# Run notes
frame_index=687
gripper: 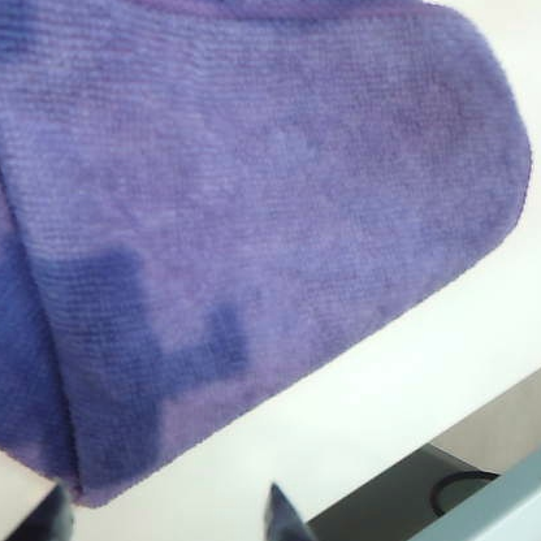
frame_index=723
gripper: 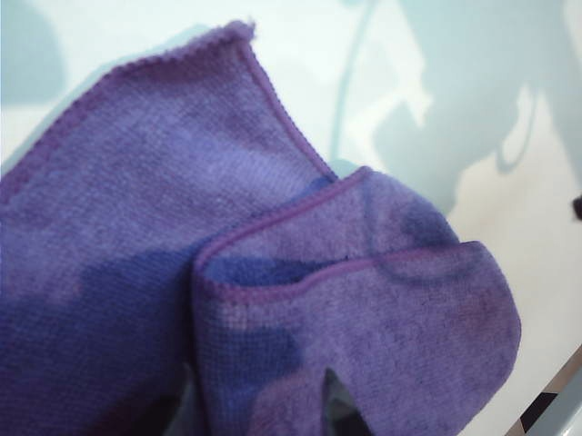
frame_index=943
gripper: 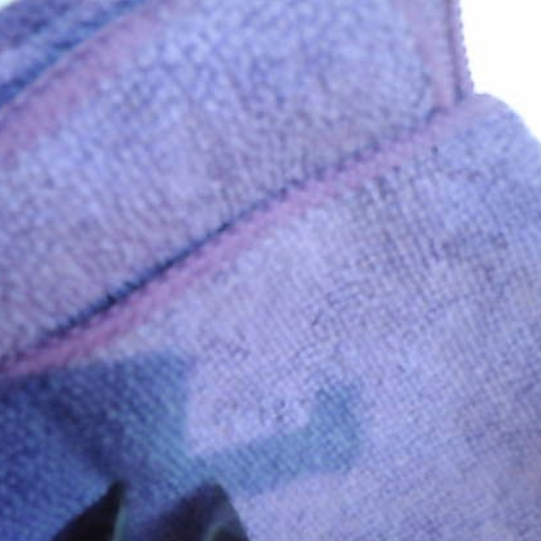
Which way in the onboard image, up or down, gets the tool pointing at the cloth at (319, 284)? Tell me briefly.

In the picture, up.

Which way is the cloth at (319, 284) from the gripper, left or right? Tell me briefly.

Looks like right.

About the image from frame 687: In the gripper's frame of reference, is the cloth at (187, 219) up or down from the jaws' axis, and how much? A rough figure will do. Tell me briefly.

Nudge it 15 millimetres up.

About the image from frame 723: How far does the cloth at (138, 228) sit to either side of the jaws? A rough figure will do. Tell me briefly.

Something like 36 millimetres left.

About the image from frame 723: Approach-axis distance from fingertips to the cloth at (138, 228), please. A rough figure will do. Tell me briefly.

Roughly 35 millimetres ahead of the tips.

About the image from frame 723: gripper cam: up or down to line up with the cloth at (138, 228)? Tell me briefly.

Up, in its own frame.

